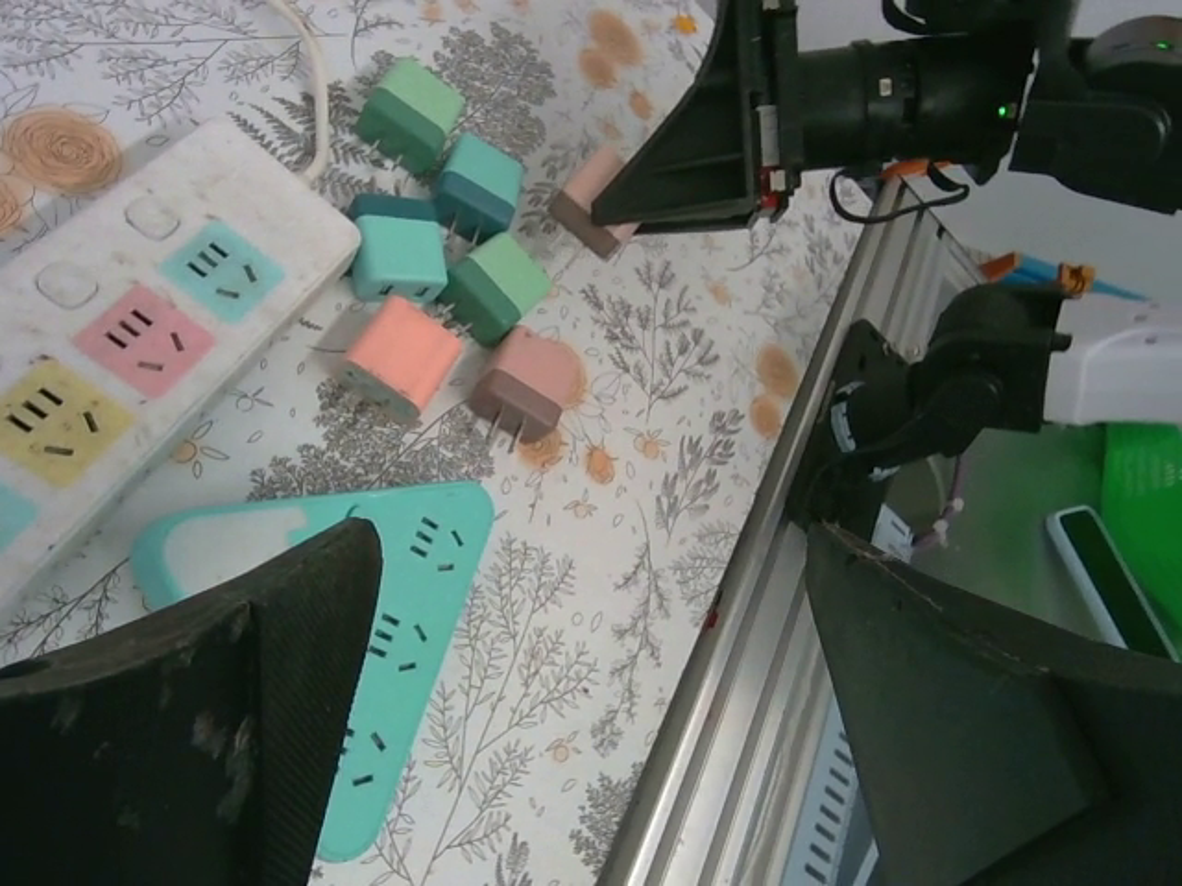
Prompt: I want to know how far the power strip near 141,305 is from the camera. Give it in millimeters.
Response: 266 millimeters

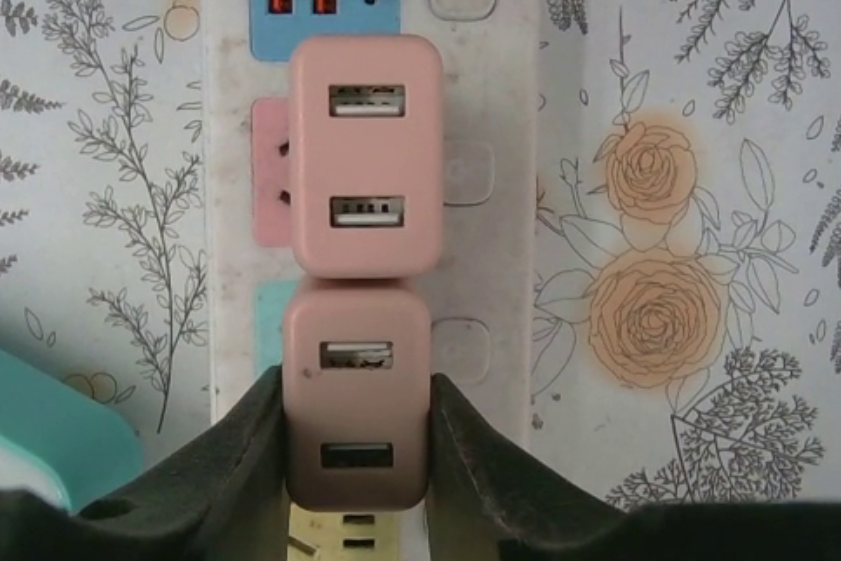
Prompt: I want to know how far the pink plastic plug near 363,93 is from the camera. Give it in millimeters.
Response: 111 millimeters

